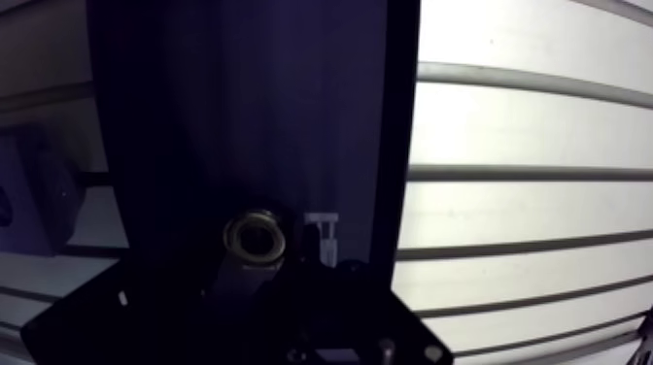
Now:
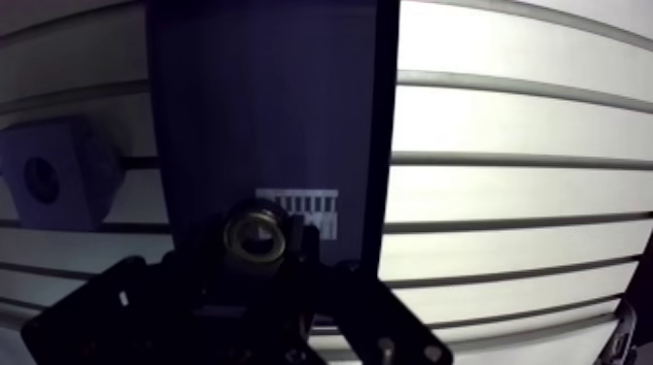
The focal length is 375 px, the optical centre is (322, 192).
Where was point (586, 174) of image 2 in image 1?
[625, 188]
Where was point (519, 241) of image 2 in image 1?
[547, 264]
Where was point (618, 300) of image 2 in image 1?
[643, 318]
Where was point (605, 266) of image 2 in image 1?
[633, 285]
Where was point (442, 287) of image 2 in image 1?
[457, 317]
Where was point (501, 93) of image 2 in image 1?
[539, 93]
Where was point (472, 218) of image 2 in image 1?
[497, 242]
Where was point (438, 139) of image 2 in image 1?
[462, 149]
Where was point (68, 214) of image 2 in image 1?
[25, 238]
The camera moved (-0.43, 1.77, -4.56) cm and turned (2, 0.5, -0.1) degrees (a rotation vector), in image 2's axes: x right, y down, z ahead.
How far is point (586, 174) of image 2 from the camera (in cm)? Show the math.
In image 1: (625, 188)
Lens distortion: too large to triangulate
Depth by eye ≈ 23.2 cm
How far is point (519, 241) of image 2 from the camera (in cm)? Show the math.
In image 1: (547, 264)
Lens distortion: too large to triangulate
Depth by eye ≈ 25.6 cm
